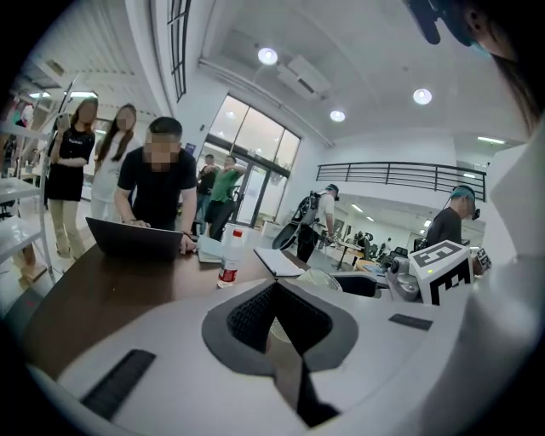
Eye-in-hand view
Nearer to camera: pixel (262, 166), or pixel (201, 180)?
pixel (201, 180)
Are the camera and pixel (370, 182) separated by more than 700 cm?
no
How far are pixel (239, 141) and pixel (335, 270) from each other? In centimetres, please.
497 cm
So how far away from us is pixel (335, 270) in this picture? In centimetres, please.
327 cm
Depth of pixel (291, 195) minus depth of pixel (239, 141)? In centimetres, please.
116 cm
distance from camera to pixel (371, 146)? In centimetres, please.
364 cm
